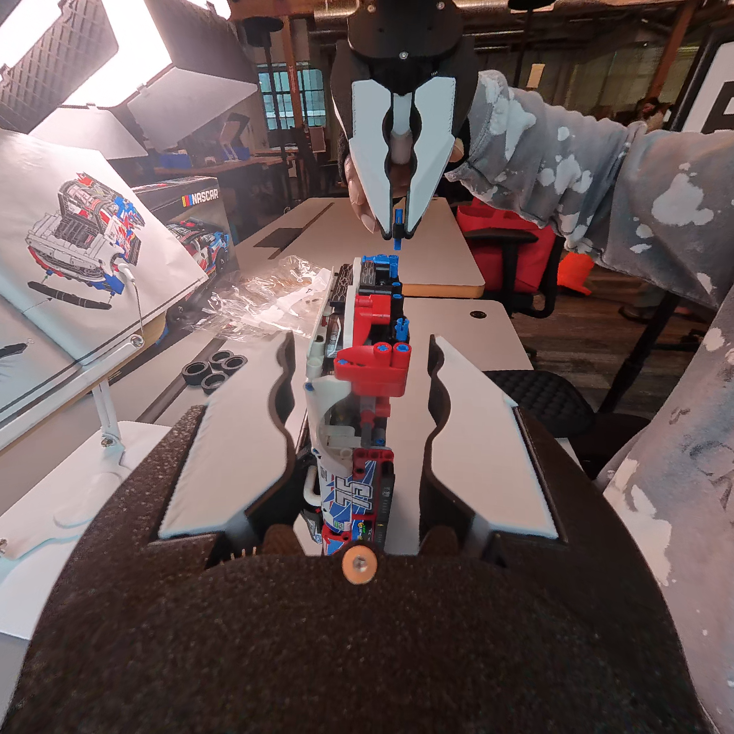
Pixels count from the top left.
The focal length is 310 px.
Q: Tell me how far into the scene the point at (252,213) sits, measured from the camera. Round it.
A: 3.79 m
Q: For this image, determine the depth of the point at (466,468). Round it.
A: 0.07 m
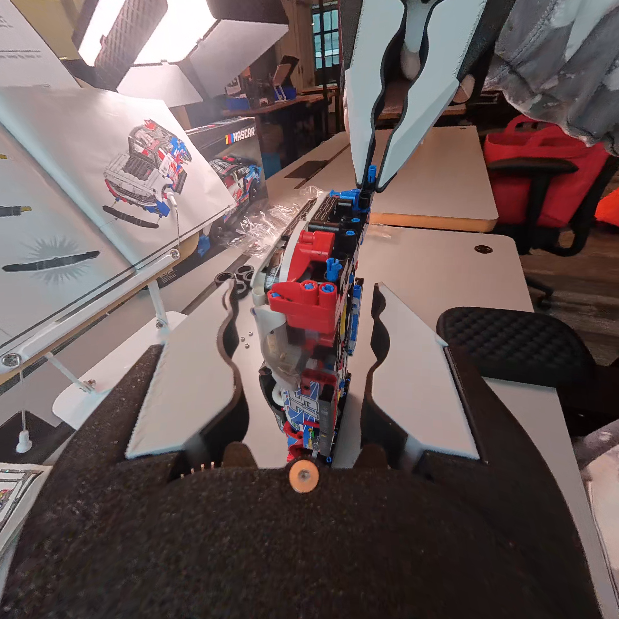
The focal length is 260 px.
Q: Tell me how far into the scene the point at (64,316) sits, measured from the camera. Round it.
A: 0.26 m
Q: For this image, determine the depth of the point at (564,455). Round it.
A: 0.28 m
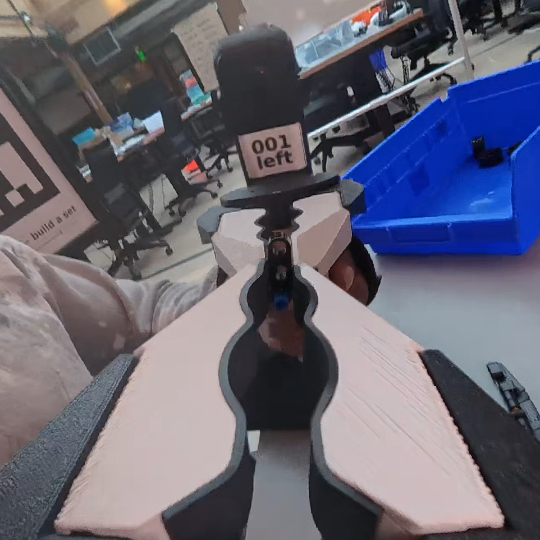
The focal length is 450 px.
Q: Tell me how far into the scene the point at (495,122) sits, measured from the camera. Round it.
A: 0.64 m
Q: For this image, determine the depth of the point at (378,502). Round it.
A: 0.06 m
